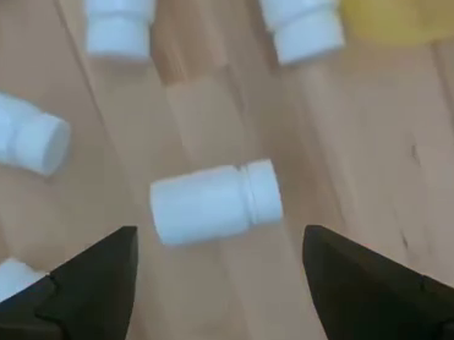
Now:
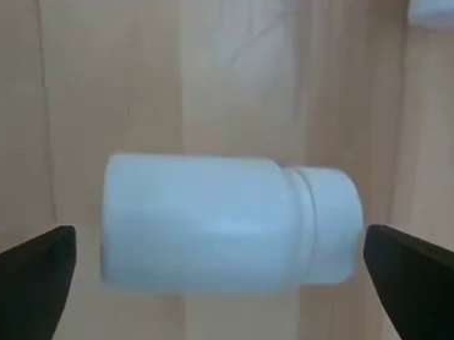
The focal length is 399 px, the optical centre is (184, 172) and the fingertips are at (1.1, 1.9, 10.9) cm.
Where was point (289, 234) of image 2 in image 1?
[241, 202]
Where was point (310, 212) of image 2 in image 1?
[249, 189]
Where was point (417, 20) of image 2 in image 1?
[284, 64]
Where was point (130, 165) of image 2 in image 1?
[161, 189]
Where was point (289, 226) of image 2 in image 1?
[240, 199]
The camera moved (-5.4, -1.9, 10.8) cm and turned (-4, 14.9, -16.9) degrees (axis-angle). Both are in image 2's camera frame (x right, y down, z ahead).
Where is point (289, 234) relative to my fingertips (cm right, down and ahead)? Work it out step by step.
In image 1: (241, 202)
Lens distortion: small
Corrected for the turn = (241, 202) rotated by (4, -14.9, 16.9) degrees = (131, 174)
Parallax in x = 131 - 289 = -158 px
Pixels from centre = 131 - 184 = -53 px
Depth = (focal length * move right - pixels from centre * move ahead) / parallax = (399 * (-5.4) - (-53) * 10.8) / (-158) = (-2154.6 - (-572.4)) / (-158) = -1582.2 / (-158) = 10.0 cm
Right of the camera = (x - centre x) * depth / focal length = (289 - 184) * 10.0 / 399 = 2.6 cm
Down from the camera = (y - centre y) * depth / focal length = (234 - 172) * 10.0 / 399 = 1.6 cm
From the fingertips = (right, down, depth) - fingertips = (2.6, 1.6, 10.0) - (1.1, 1.9, 10.9) = (1.5, -0.3, -0.9) cm
Between the fingers? yes
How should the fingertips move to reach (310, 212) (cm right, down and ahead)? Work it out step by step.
In image 1: (249, 189)
Lens distortion: small
Corrected for the turn = (249, 189) rotated by (4, -14.9, 16.9) degrees = (142, 164)
Parallax in x = 142 - 310 = -168 px
Pixels from centre = 142 - 184 = -42 px
Depth = (focal length * move right - pixels from centre * move ahead) / parallax = (399 * (-5.4) - (-42) * 10.8) / (-168) = (-2154.6 - (-453.6)) / (-168) = -1701 / (-168) = 10.1 cm
Right of the camera = (x - centre x) * depth / focal length = (310 - 184) * 10.1 / 399 = 3.2 cm
Down from the camera = (y - centre y) * depth / focal length = (212 - 172) * 10.1 / 399 = 1.0 cm
From the fingertips = (right, down, depth) - fingertips = (3.2, 1.0, 10.1) - (1.1, 1.9, 10.9) = (2.1, -0.9, -0.8) cm
Between the fingers? maybe
